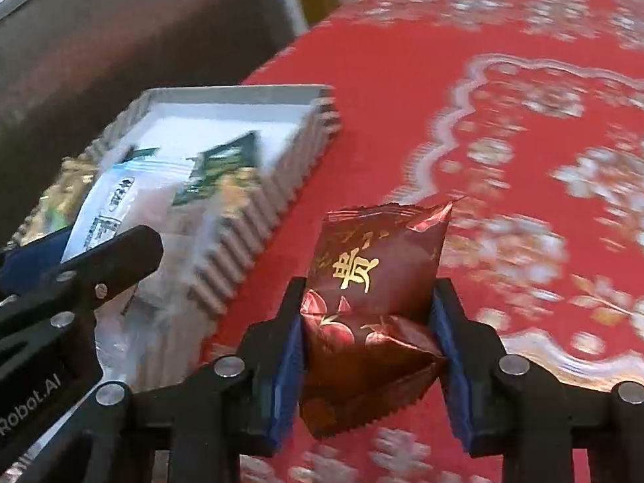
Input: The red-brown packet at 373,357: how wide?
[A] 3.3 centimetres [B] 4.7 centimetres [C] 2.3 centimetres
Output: [A]
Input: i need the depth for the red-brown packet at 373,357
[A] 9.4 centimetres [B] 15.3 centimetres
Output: [A]
